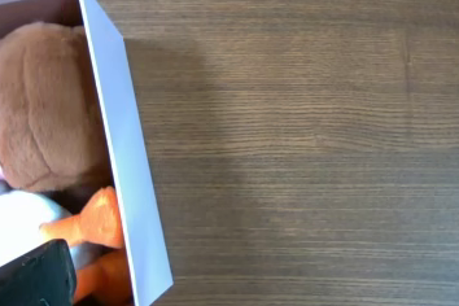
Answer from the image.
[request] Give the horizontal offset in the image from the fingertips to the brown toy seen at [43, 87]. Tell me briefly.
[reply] About 0.136 meters left, I think.
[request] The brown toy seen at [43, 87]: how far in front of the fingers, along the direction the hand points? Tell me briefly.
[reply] Roughly 0.144 meters.
